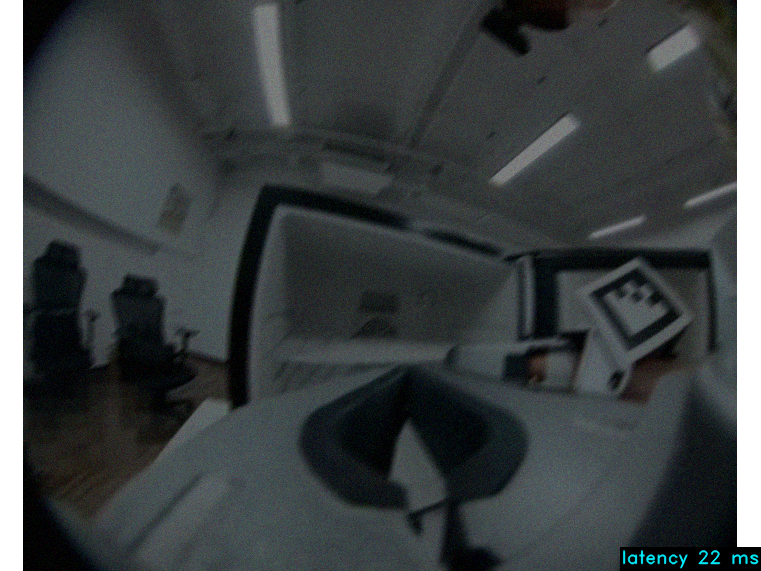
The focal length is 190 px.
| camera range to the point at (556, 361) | 0.09 m |
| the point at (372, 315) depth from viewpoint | 0.40 m |
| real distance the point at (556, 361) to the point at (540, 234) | 4.58 m |
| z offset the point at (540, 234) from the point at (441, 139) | 0.97 m |
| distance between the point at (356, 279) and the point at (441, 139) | 2.80 m |
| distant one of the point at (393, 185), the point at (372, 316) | the point at (393, 185) |
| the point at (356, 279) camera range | 0.39 m |
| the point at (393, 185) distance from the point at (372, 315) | 2.59 m |
